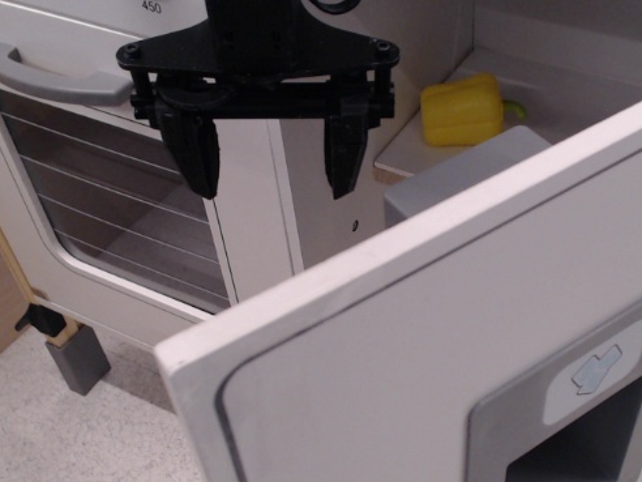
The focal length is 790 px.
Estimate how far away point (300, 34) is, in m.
0.298
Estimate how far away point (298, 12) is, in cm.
29.7
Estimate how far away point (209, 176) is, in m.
0.331
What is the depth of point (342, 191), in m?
0.337
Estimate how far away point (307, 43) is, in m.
0.295
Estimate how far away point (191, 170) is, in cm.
32.2
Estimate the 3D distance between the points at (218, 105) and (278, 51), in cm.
4.0
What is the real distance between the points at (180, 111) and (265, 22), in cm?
5.2
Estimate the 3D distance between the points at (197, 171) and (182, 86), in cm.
3.7
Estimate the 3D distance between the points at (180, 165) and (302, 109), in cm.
5.5
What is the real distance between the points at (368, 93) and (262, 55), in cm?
4.7
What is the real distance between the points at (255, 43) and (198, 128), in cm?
5.0
